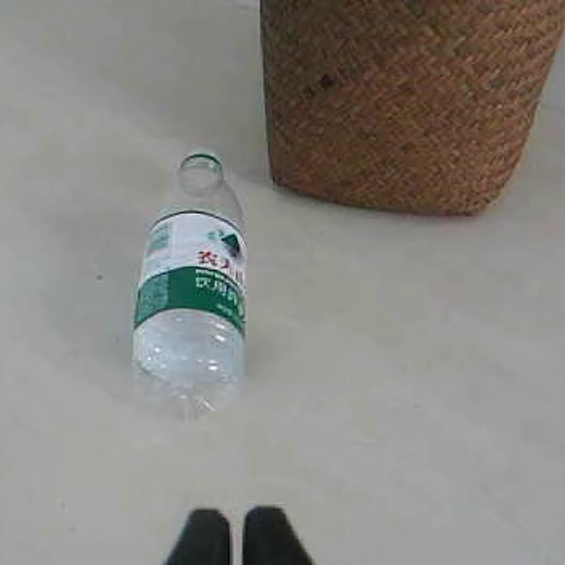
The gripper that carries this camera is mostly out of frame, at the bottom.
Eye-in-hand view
- How far does the bottle at 191,284 lie from the point of view of this shot (m)? No need to be exact. Just the number.
= 0.42
- tool tip to the basket at 408,98, distance please
(Unit: m) No need to be exact. Just the number.
= 0.43
- Do I correct left or right to get aligned with the bottle at 191,284?
= left
